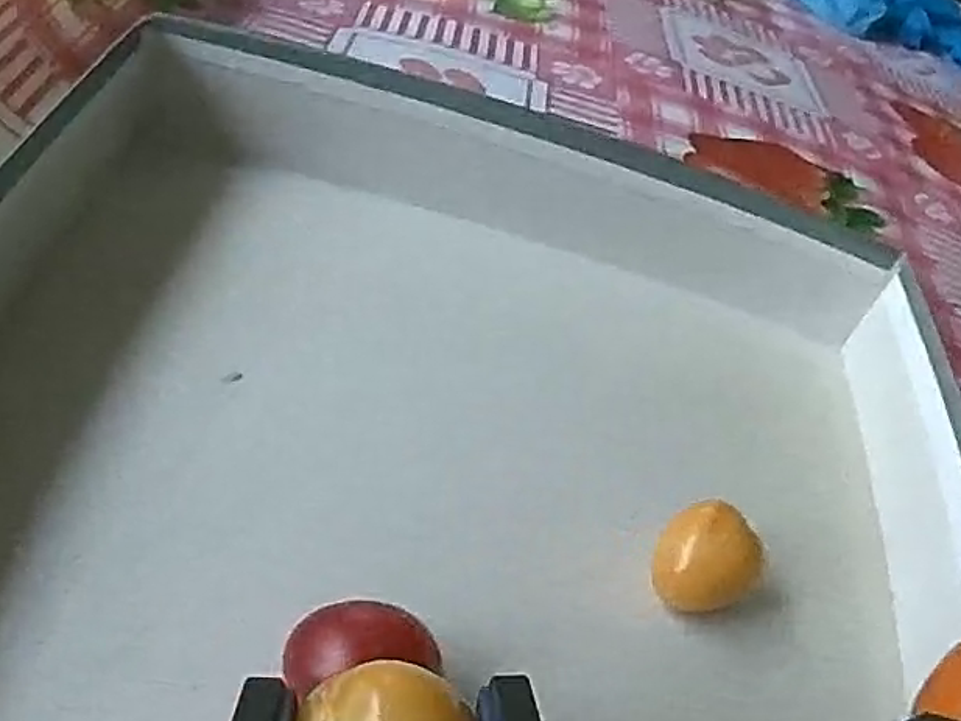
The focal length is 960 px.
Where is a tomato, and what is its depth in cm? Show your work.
Location: (341, 634)
Endpoints: (283, 655), (427, 630)
Apparent size = sqrt((427 - 283)**2 + (655 - 630)**2) = 146 px
Actual size ~ 2.2 cm
Distance from the camera = focal length * actual size / apparent size = 960 * 2.2 / 146 = 14.5 cm
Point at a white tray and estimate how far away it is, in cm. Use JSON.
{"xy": [271, 340], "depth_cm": 20.0}
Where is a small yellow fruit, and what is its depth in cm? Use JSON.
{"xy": [704, 564], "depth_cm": 16.7}
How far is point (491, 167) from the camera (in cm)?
23.4
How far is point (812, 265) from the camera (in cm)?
23.4
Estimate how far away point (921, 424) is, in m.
0.202
